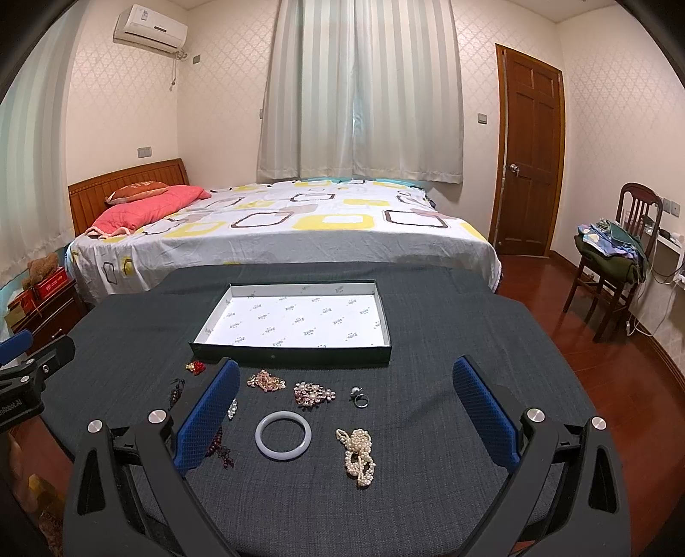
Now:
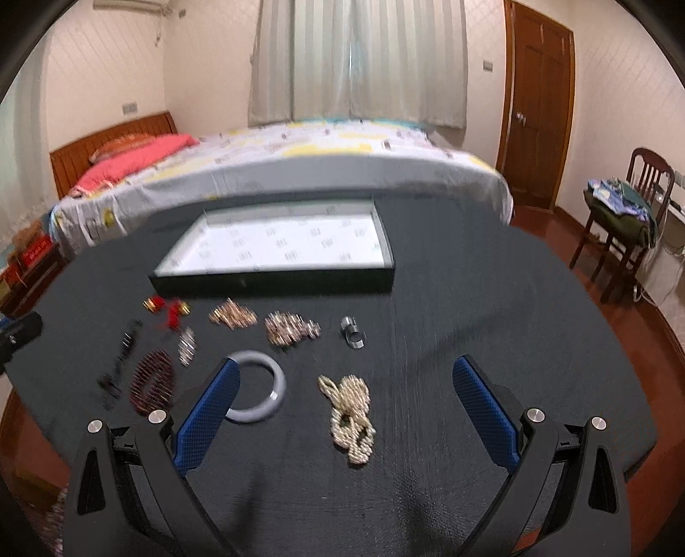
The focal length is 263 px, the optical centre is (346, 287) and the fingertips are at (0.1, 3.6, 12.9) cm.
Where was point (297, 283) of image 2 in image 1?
[316, 358]
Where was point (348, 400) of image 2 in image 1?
[357, 444]
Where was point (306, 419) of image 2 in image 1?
[327, 458]
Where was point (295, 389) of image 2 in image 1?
[318, 438]
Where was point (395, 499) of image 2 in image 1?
[389, 510]
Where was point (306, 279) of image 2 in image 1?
[323, 356]
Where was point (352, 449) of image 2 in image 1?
[359, 476]
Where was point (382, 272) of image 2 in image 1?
[382, 349]
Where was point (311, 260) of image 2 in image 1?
[325, 338]
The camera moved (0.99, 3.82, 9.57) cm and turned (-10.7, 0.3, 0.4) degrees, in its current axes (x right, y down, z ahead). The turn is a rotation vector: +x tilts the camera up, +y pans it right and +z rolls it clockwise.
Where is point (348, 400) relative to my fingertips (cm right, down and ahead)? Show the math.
Match in image 1: (357, 444)
Lens distortion: too large to triangulate
Depth by eye ≈ 19.3 cm
Right of the camera ≈ 0.2 cm
Down from the camera ≈ 8.9 cm
Offset = (right, down, depth) - fingertips = (0.2, 8.9, 19.3) - (0.1, 3.6, 12.9) = (0.1, 5.3, 6.4) cm
Between the fingers? no
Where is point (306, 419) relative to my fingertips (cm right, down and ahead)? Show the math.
Match in image 1: (327, 458)
Lens distortion: too large to triangulate
Depth by eye ≈ 19.1 cm
Right of the camera ≈ -3.2 cm
Down from the camera ≈ 10.6 cm
Offset = (right, down, depth) - fingertips = (-3.2, 10.6, 19.1) - (0.1, 3.6, 12.9) = (-3.3, 7.0, 6.2) cm
Between the fingers? no
